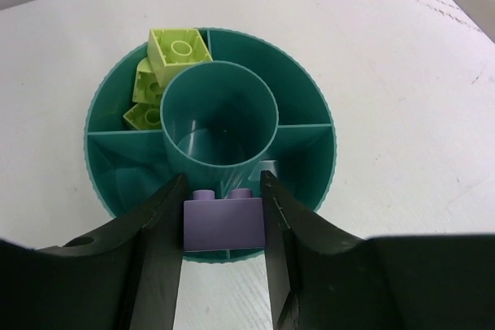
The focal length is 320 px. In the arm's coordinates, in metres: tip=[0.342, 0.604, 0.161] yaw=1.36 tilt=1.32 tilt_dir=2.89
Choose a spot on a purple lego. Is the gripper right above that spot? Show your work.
Purple lego: pixel (221, 223)
Going straight down, the gripper lands at: (218, 195)
Error right in the picture ≈ -0.003 m
Error up in the picture ≈ -0.023 m
Picture right, in the arm's axes = (cos(yaw), sin(yaw)) = (cos(1.36), sin(1.36)) = (0.209, 0.978)
Picture up, in the arm's axes = (-sin(yaw), cos(yaw)) = (-0.978, 0.209)
Move = error right × picture right + error up × picture up = -0.003 × (0.209, 0.978) + (-0.023) × (-0.978, 0.209) = (0.022, -0.008) m
Goal = tip + move = (0.342, 0.604) + (0.022, -0.008) = (0.364, 0.596) m
Distance to move = √(0.022² + (-0.008)²) = 0.023 m
Lined up (within 0.02 m)? 0.023 ≥ 0.02, so no
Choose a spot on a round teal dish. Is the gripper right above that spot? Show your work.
Round teal dish: pixel (127, 159)
Going straight down, the gripper lands at: (218, 195)
Error right in the picture ≈ -0.057 m
Error up in the picture ≈ 0.033 m
Picture right, in the arm's axes = (cos(yaw), sin(yaw)) = (cos(1.36), sin(1.36)) = (0.209, 0.978)
Picture up, in the arm's axes = (-sin(yaw), cos(yaw)) = (-0.978, 0.209)
Move = error right × picture right + error up × picture up = -0.057 × (0.209, 0.978) + 0.033 × (-0.978, 0.209) = (-0.044, -0.049) m
Goal = tip + move = (0.342, 0.604) + (-0.044, -0.049) = (0.298, 0.555) m
Distance to move = √((-0.044)² + (-0.049)²) = 0.066 m
Lined up (within 0.02 m)? 0.066 ≥ 0.02, so no
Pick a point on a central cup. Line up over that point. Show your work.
Central cup: pixel (219, 110)
Going straight down, the gripper lands at: (218, 195)
Error right in the picture ≈ 0.002 m
Error up in the picture ≈ 0.065 m
Picture right, in the arm's axes = (cos(yaw), sin(yaw)) = (cos(1.36), sin(1.36)) = (0.209, 0.978)
Picture up, in the arm's axes = (-sin(yaw), cos(yaw)) = (-0.978, 0.209)
Move = error right × picture right + error up × picture up = 0.002 × (0.209, 0.978) + 0.065 × (-0.978, 0.209) = (-0.063, 0.016) m
Goal = tip + move = (0.342, 0.604) + (-0.063, 0.016) = (0.279, 0.620) m
Distance to move = √((-0.063)² + 0.016²) = 0.065 m
Lined up before moving (within 0.02 m)? 0.065 ≥ 0.02, so no
